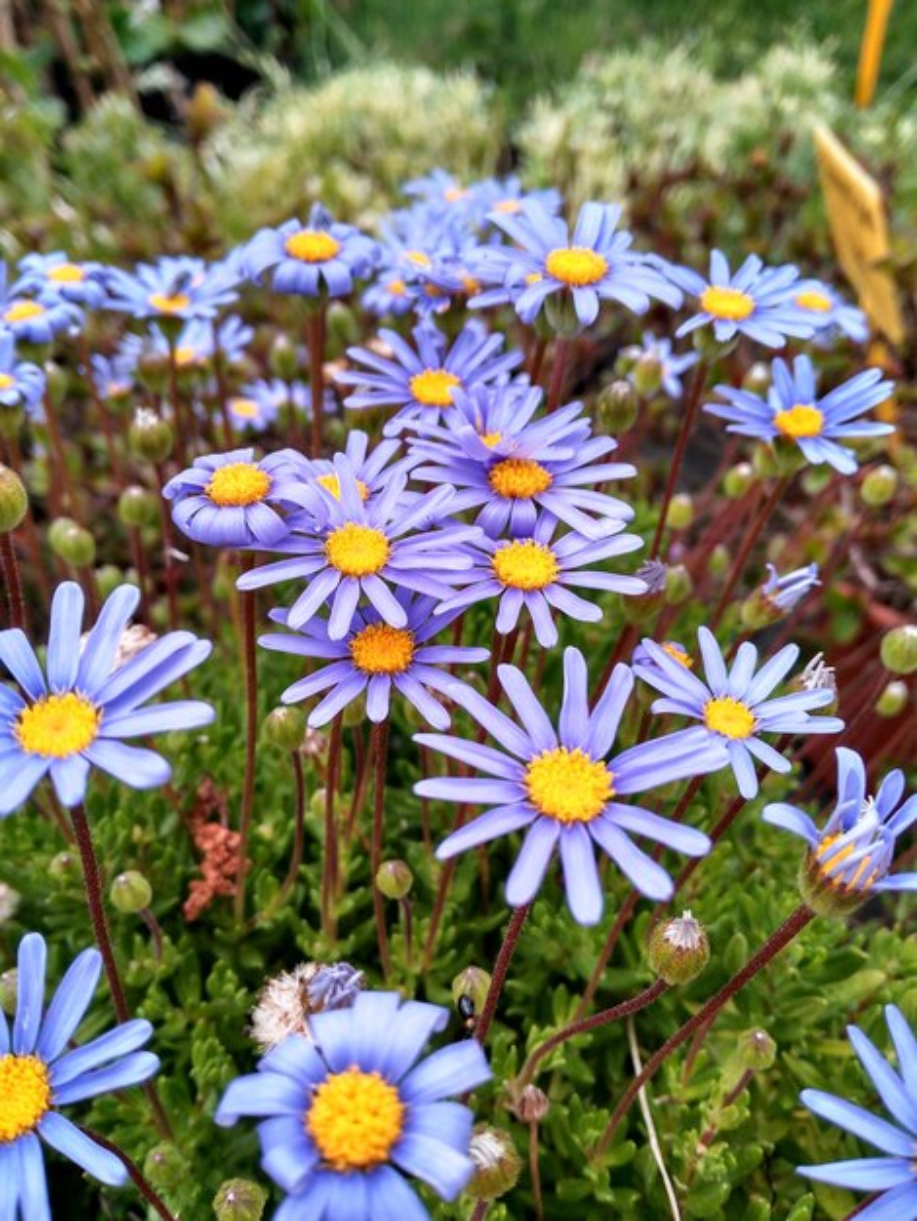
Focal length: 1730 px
[request] Distance between the blue daisy flower seen at [566, 788] and the flower bud seen at [492, 1163] please
In mm, please.
[reply] 41
[request] Before I do anything, I need to know how wide the blue daisy flower seen at [566, 788] is. In mm, please.
[reply] 34
